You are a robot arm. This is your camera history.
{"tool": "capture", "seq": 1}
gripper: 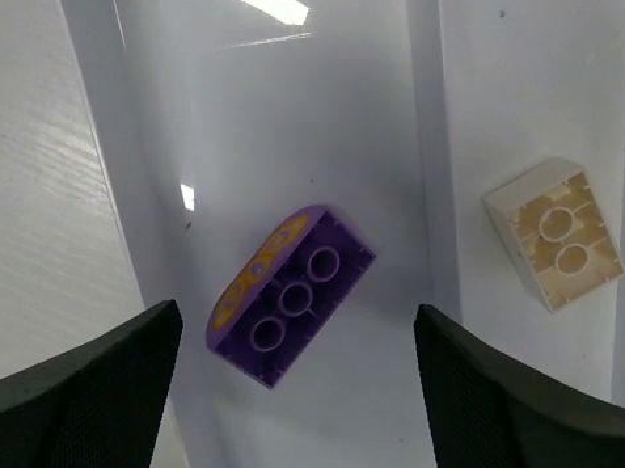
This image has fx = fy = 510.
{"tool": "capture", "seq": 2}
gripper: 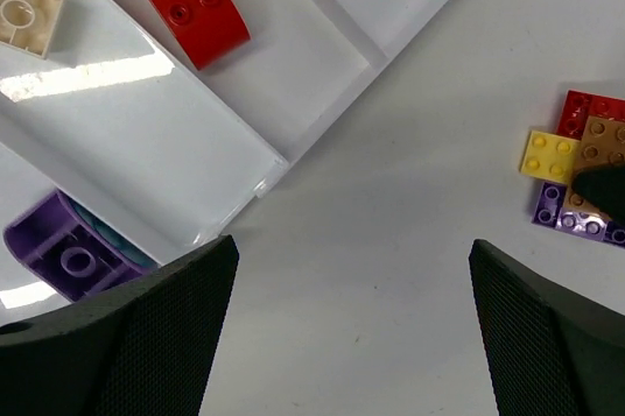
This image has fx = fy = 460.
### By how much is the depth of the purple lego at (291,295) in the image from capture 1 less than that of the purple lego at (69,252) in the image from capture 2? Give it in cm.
3.7 centimetres

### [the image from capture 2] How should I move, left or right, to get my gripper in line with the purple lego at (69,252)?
Left

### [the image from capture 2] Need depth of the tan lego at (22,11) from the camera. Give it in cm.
20.5 centimetres

